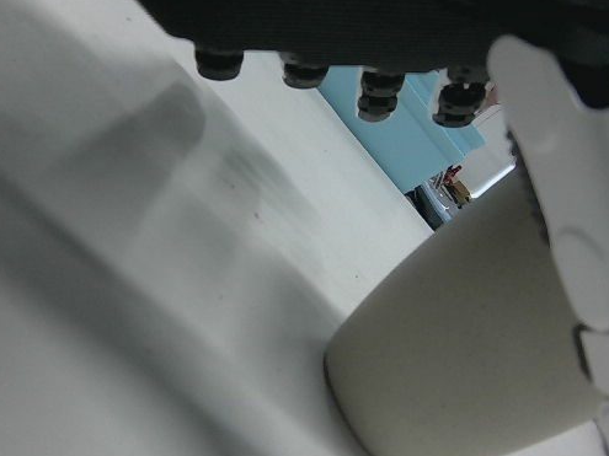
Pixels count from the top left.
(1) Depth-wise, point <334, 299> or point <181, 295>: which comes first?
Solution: point <181, 295>
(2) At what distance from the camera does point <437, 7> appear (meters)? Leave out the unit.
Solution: 0.10
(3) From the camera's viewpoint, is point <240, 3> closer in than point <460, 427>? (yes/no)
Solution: Yes.
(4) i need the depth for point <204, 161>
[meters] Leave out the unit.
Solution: 0.22
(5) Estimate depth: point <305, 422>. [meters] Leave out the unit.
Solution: 0.16
